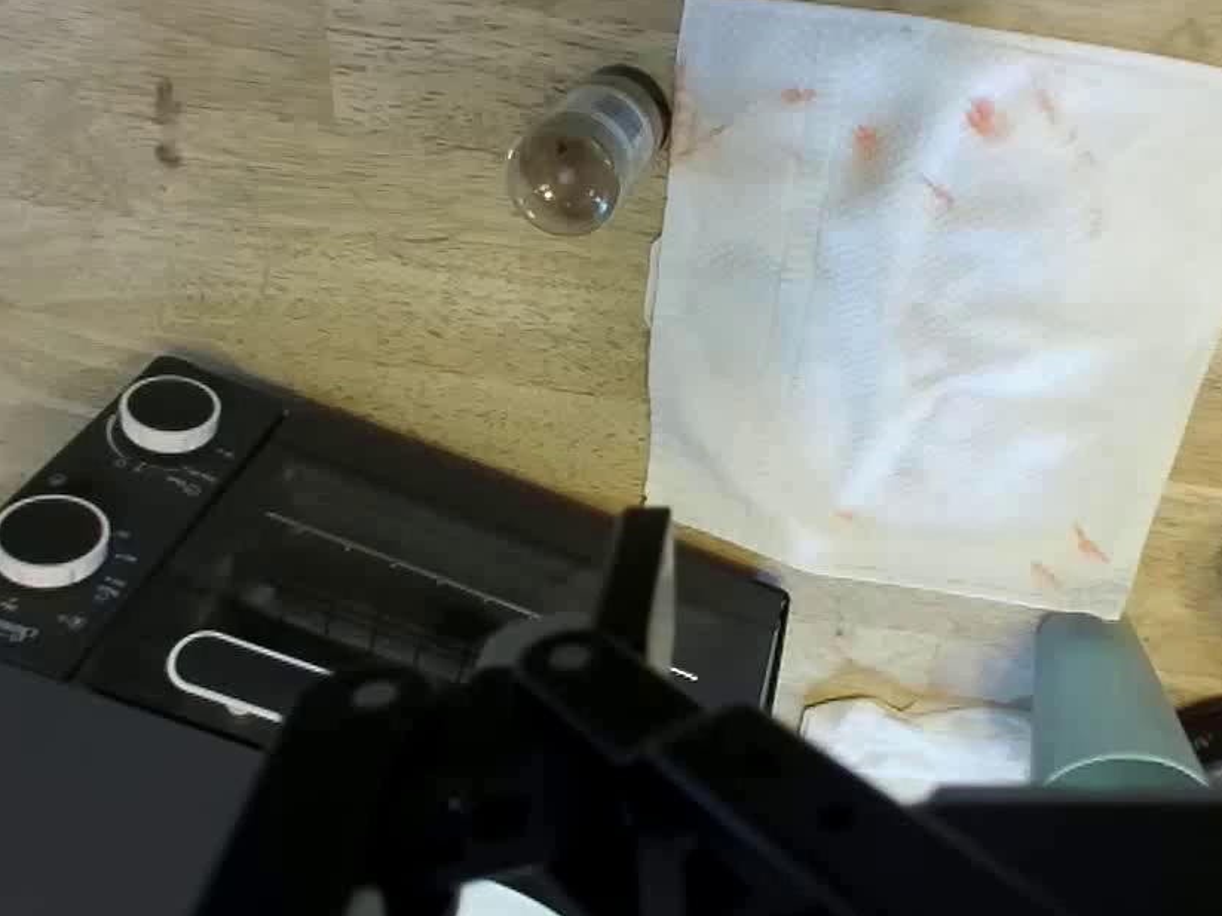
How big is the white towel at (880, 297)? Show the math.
Physical size ≈ 27.3 cm
Edge pixels: (659, 261), (1211, 351)
Size in the image = √((1211 - 659)² + (351 - 261)²) = 559 px
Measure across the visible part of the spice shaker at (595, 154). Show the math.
Physical size ≈ 4.4 cm
Edge pixels: (549, 108), (630, 189)
Size in the image = √((630 - 549)² + (189 - 108)²) = 115 px
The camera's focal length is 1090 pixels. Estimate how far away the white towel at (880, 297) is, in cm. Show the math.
Depth = focal length × physical size / size in the image = 1090 × 27.3 / 559 = 53.2 cm
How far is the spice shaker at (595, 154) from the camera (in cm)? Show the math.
Depth = focal length × physical size / size in the image = 1090 × 4.4 / 115 = 41.7 cm
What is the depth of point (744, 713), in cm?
9.8
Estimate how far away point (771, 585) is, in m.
0.63
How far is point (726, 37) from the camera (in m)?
0.48
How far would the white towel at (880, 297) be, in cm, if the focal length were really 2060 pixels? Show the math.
Depth = focal length × physical size / size in the image = 2060 × 27.3 / 559 = 100.6 cm
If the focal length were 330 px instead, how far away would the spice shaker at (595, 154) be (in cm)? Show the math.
Depth = focal length × physical size / size in the image = 330 × 4.4 / 115 = 12.6 cm
